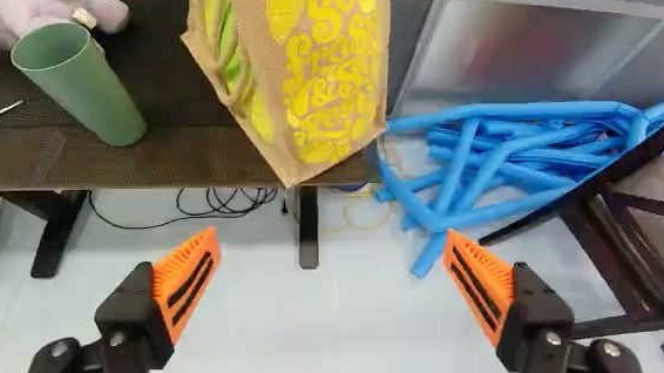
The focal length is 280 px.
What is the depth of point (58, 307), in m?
0.89
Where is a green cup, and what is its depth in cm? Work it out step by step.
Location: (87, 92)
Opposite edges: (63, 107), (105, 59)
Size in pixels = sqrt((105 - 63)^2 + (107 - 59)^2) = 64 px
Actual size ≈ 8.5 cm
Depth = focal length * actual size / size in pixels = 280 * 8.5 / 64 = 37.2 cm
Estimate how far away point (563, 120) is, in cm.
122.6
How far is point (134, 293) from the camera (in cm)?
12.1
